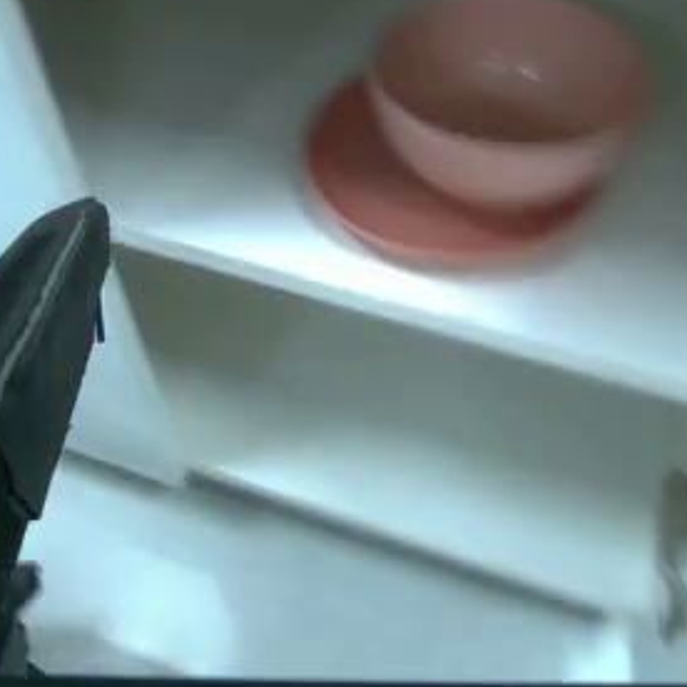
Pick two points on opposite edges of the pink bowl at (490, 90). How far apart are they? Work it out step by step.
Real span ≈ 14.7 cm
Endpoints: (378, 45), (623, 143)
Span in pixels = √((623 − 378)² + (143 − 45)²) = 264 px
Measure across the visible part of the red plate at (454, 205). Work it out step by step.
Real span ≈ 15.1 cm
Endpoints: (310, 138), (542, 247)
Span in pixels = √((542 − 310)² + (247 − 138)²) = 256 px
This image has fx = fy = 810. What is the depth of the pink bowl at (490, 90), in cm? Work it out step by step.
Depth = focal length × real span ÷ span in pixels = 810 × 14.7 ÷ 264 = 45.1 cm
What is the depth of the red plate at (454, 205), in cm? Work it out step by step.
Depth = focal length × real span ÷ span in pixels = 810 × 15.1 ÷ 256 = 47.8 cm
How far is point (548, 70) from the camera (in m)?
0.48
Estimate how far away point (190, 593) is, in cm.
73.5
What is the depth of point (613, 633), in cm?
70.7
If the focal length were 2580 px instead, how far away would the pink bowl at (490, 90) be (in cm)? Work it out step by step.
Depth = focal length × real span ÷ span in pixels = 2580 × 14.7 ÷ 264 = 143.7 cm
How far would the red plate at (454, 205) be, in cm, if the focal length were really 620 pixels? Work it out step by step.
Depth = focal length × real span ÷ span in pixels = 620 × 15.1 ÷ 256 = 36.6 cm
